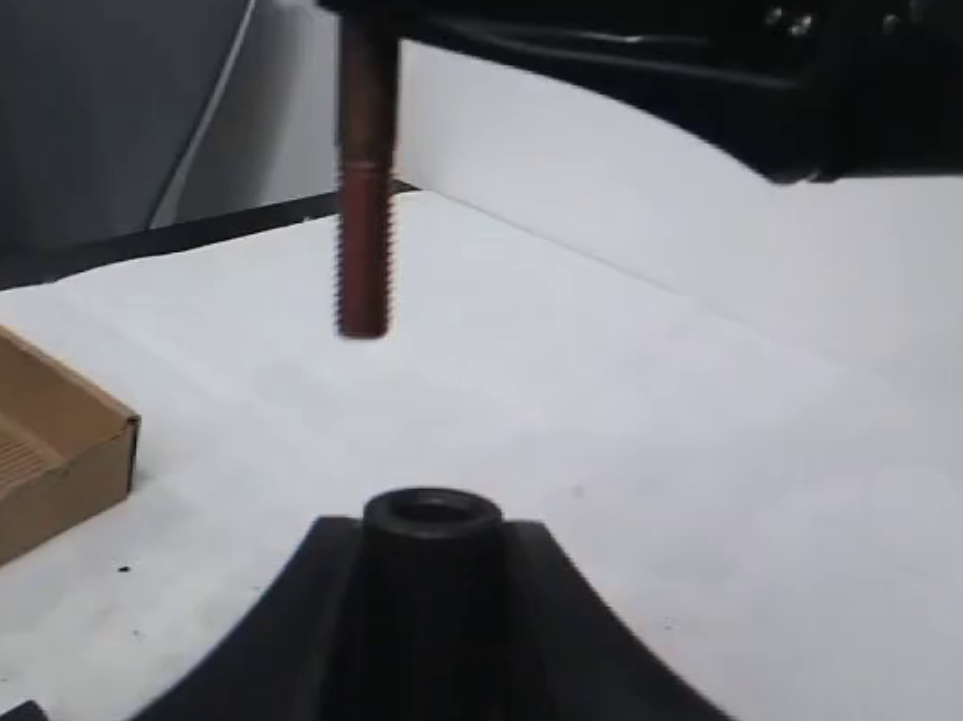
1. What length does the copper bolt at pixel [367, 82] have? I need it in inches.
Approx. 1.8 in
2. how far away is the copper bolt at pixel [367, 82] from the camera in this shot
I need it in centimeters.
Approx. 12.5 cm
